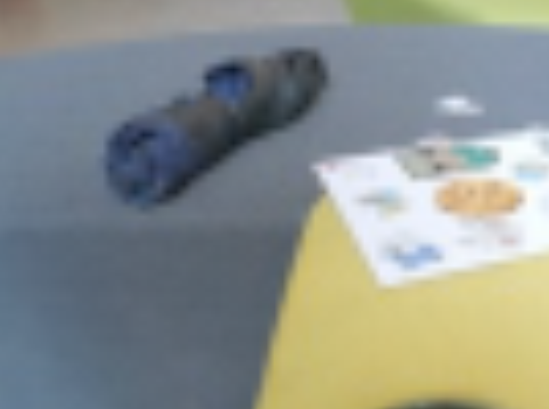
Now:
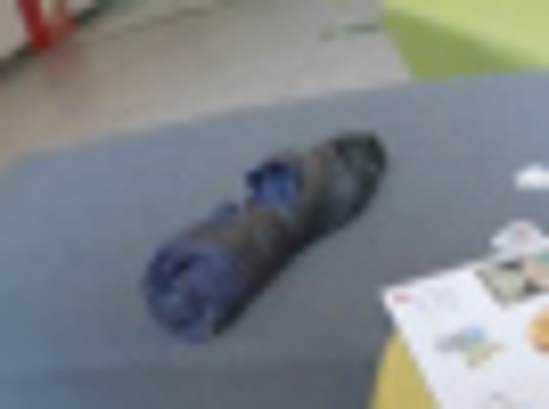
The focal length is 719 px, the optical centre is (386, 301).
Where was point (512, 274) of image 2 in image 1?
[425, 158]
